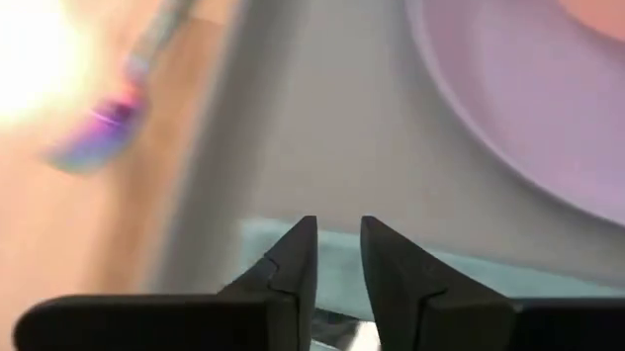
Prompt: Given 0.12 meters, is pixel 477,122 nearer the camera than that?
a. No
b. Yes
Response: a. No

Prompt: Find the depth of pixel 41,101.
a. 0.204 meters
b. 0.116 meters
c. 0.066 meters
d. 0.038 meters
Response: a. 0.204 meters

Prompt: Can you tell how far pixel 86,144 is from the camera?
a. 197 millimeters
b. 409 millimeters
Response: a. 197 millimeters

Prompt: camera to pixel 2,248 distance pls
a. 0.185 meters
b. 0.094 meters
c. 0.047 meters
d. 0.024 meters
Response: a. 0.185 meters

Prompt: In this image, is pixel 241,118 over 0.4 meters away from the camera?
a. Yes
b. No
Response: b. No

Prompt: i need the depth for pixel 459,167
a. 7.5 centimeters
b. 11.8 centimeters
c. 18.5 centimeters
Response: c. 18.5 centimeters

